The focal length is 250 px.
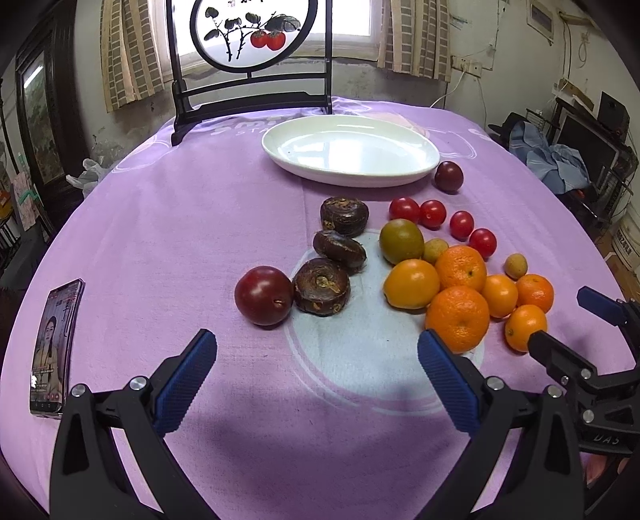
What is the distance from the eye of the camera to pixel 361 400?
13.1 cm

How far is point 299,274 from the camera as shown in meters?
0.175

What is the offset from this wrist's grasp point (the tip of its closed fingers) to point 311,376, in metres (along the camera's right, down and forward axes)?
(-0.003, 0.036, 0.012)

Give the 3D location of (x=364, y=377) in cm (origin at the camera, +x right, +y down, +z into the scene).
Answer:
(3.0, 7.2, 14.1)

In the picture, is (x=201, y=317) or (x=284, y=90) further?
(x=284, y=90)

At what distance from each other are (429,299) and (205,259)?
0.188 m

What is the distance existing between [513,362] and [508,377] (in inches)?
0.59

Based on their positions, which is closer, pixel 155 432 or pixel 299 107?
pixel 155 432

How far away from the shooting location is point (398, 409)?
4.90 inches

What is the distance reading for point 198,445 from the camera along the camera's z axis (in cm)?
10.9

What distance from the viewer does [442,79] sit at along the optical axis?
73.3 cm

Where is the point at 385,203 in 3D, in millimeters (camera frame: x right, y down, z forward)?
(77, -68, 263)

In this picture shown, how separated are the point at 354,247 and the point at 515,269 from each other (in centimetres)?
16.7

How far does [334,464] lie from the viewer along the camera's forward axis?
0.105 meters

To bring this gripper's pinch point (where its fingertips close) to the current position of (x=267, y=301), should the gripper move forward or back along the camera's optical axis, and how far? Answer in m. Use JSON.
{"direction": "forward", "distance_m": 0.019}

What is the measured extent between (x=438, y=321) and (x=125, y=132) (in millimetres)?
1567

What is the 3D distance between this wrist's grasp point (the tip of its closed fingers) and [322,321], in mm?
40

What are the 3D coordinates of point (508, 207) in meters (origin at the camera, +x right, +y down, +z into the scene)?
(0.275, -0.080, 0.267)

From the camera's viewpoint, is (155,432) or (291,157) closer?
(155,432)

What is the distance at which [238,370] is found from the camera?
0.144 m

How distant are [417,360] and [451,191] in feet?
0.809

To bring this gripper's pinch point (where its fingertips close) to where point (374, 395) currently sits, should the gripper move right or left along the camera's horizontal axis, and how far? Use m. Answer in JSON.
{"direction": "right", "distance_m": 0.036}

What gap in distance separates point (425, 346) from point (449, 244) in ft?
0.517

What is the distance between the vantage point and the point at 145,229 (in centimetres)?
23.6

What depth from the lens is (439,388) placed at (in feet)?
0.272

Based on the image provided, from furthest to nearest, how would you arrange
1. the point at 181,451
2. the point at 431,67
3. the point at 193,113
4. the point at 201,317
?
the point at 431,67
the point at 193,113
the point at 201,317
the point at 181,451

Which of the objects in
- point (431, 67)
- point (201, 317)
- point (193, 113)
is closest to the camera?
point (201, 317)
